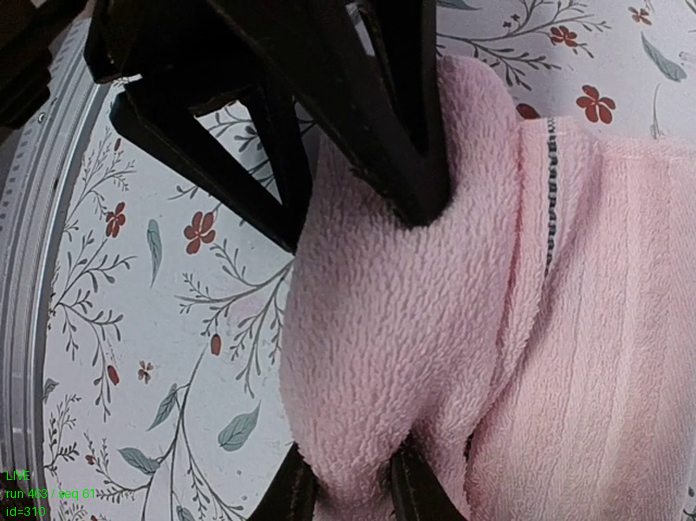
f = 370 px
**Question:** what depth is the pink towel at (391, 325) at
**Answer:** approximately 8.0 cm

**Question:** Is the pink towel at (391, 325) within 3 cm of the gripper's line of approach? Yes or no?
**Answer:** no

